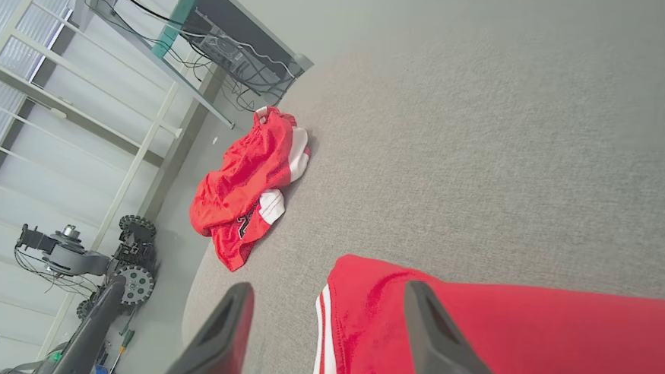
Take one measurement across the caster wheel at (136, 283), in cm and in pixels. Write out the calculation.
Actual span ≈ 17.9 cm
Edge pixels: (134, 265), (139, 304)
Span in pixels = sqrt((139 - 134)^2 + (304 - 265)^2) = 39 px
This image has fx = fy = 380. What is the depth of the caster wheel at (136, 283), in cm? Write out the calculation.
Distance = focal length * actual span / span in pixels = 380 * 17.9 / 39 = 174.4 cm
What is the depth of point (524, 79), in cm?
25.6
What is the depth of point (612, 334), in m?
0.130
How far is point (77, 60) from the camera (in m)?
1.886
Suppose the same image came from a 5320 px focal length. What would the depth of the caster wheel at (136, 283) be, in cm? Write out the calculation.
Distance = focal length * actual span / span in pixels = 5320 * 17.9 / 39 = 2441.7 cm
